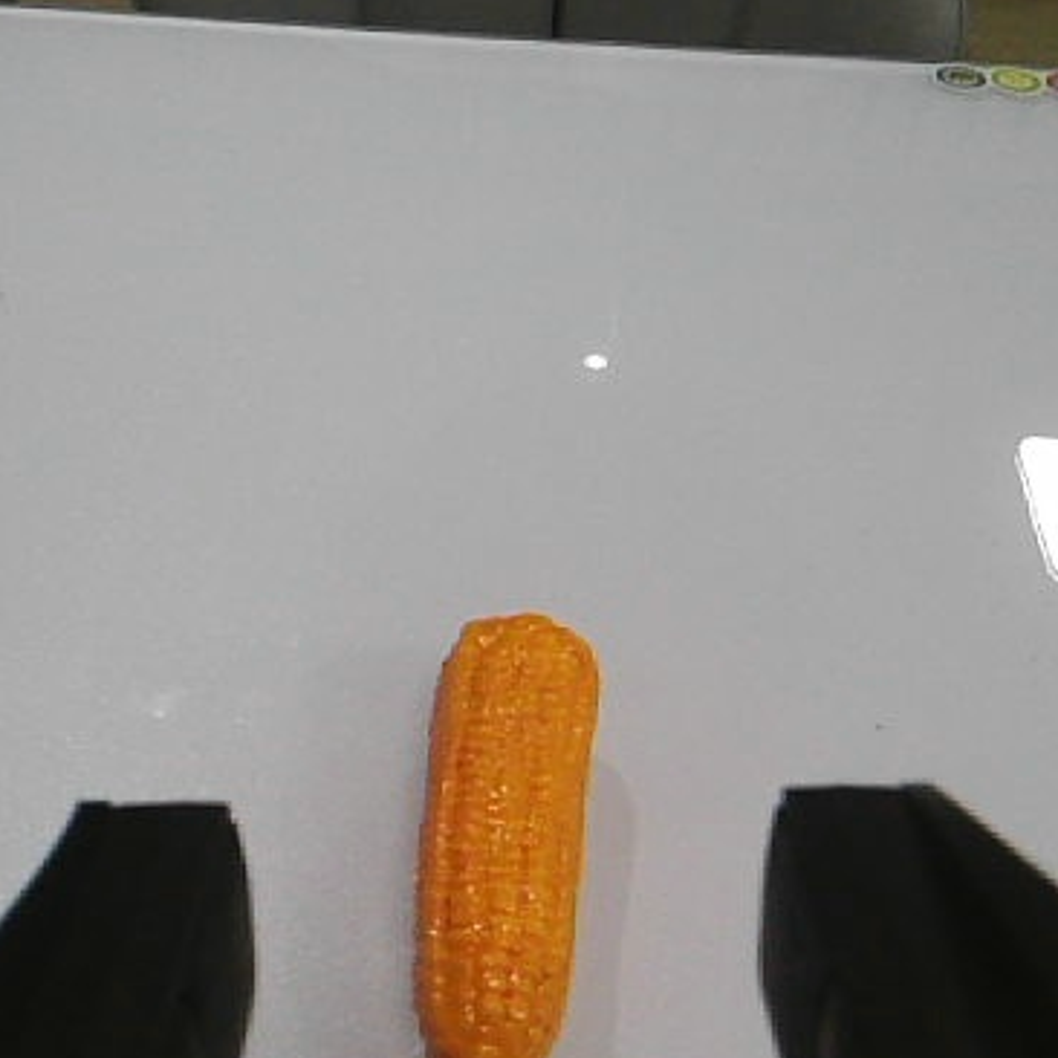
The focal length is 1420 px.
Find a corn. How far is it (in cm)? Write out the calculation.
Pixel: (518, 689)
Edges: (419, 857), (583, 872)
Apparent size = sqrt((583 - 419)**2 + (872 - 857)**2) = 165 px
Physical size ~ 4.1 cm
Distance = focal length * physical size / apparent size = 1420 * 4.1 / 165 = 35.3 cm
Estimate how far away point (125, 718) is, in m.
0.42
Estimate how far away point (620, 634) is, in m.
0.46
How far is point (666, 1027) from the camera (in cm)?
35.9
